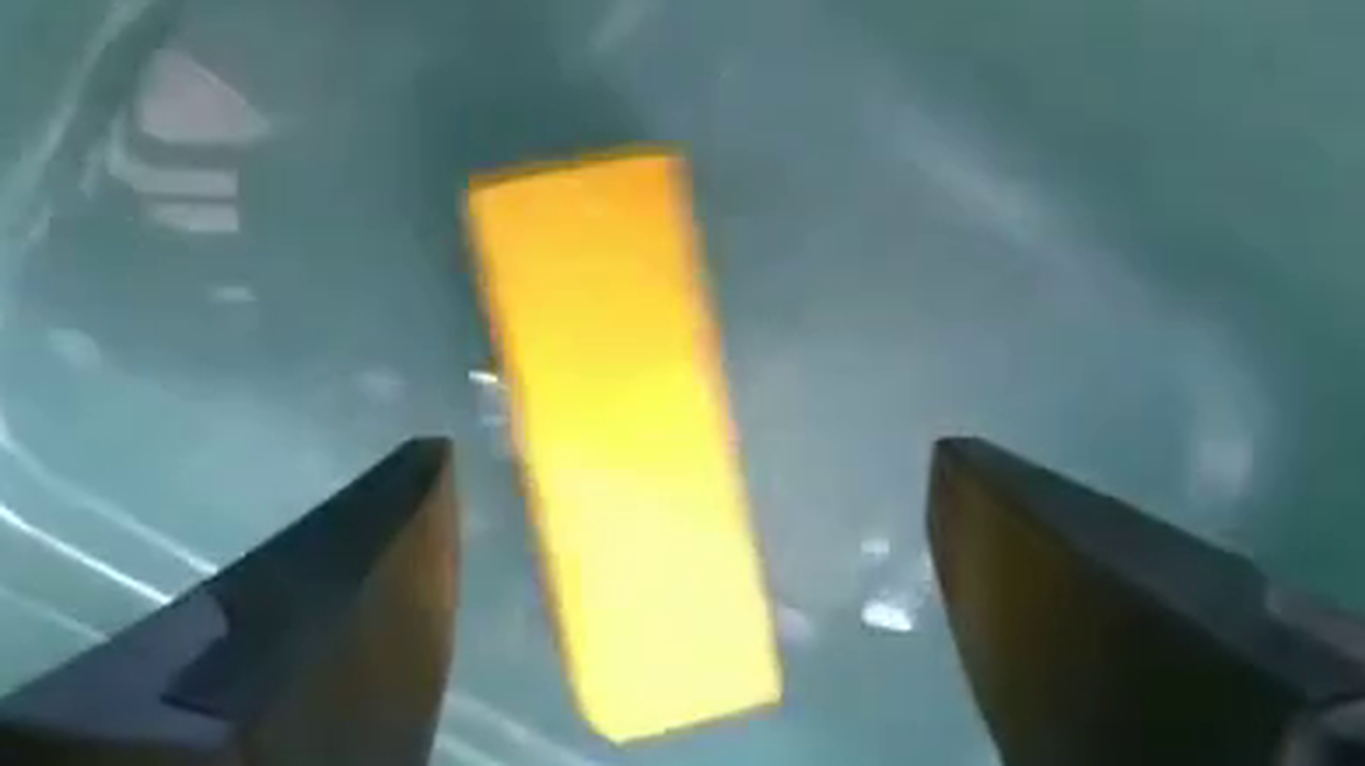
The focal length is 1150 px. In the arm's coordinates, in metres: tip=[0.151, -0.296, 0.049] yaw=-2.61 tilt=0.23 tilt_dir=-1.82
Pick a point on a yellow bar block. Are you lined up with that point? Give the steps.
Yellow bar block: pixel (628, 445)
Going straight down, the gripper lands at: (651, 396)
Error right in the picture ≈ -0.003 m
Error up in the picture ≈ -0.007 m
Picture right, in the arm's axes = (cos(yaw), sin(yaw)) = (cos(-2.61), sin(-2.61)) = (-0.862, -0.507)
Picture up, in the arm's axes = (-sin(yaw), cos(yaw)) = (0.507, -0.862)
Move = error right * picture right + error up * picture up = -0.003 * (-0.862, -0.507) + (-0.007) * (0.507, -0.862) = (-0.001, 0.008) m
New position = tip + move = (0.151, -0.296) + (-0.001, 0.008) = (0.150, -0.288) m
Distance to move = sqrt((-0.001)^2 + 0.008^2) = 0.008 m
Lined up (within 0.02 m)? 0.008 < 0.02, so yes
